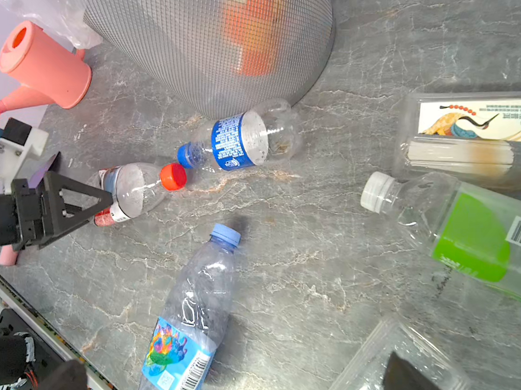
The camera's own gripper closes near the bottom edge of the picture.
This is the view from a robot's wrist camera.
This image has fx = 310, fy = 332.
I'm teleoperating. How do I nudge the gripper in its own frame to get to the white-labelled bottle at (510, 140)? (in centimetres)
Right 19.4 centimetres, up 2.4 centimetres and forward 14.8 centimetres.

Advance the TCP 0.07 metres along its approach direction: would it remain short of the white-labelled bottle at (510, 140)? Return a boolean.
True

